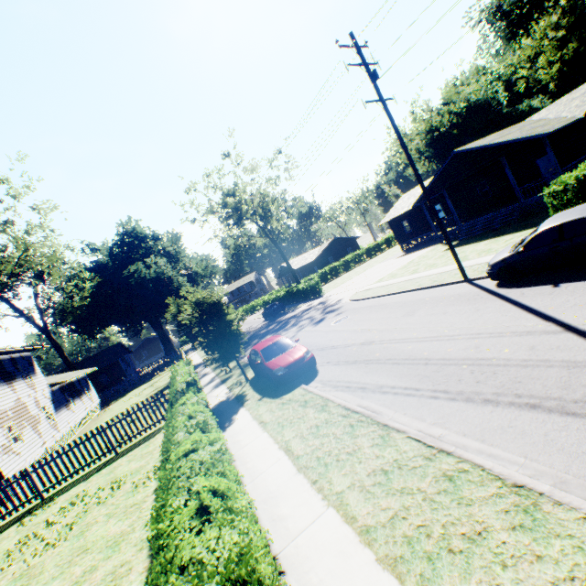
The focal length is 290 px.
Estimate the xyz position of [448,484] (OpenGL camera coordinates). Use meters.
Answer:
(2.26, -2.80, -4.27)

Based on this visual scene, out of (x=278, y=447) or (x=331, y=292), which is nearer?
(x=278, y=447)

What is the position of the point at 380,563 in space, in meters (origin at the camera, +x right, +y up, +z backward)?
(1.11, -3.43, -3.71)

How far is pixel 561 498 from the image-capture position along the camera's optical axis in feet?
11.2

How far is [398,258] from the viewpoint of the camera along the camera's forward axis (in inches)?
1314

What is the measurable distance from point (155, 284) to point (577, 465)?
54364 mm

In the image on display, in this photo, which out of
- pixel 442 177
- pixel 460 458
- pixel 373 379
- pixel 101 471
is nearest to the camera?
pixel 460 458

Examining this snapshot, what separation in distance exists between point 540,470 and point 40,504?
17.8 meters

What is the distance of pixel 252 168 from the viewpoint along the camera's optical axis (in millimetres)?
38938

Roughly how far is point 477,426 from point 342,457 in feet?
8.41

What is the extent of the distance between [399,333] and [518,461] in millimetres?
7052

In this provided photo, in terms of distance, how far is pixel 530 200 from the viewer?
20.4m

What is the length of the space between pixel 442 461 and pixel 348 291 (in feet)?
77.1

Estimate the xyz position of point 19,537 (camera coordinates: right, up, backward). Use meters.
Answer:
(-9.52, -8.54, -10.21)

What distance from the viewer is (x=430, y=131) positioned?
52562mm

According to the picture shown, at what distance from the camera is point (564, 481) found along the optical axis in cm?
370

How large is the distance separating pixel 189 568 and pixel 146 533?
215 inches

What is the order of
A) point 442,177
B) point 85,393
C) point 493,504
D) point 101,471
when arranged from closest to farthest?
point 493,504 < point 101,471 < point 442,177 < point 85,393

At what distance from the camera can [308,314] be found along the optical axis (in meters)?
26.4

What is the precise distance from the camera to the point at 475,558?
10.8 feet

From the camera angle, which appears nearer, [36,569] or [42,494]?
[36,569]

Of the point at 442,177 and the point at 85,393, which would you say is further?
the point at 85,393

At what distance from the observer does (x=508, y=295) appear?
31.9 feet
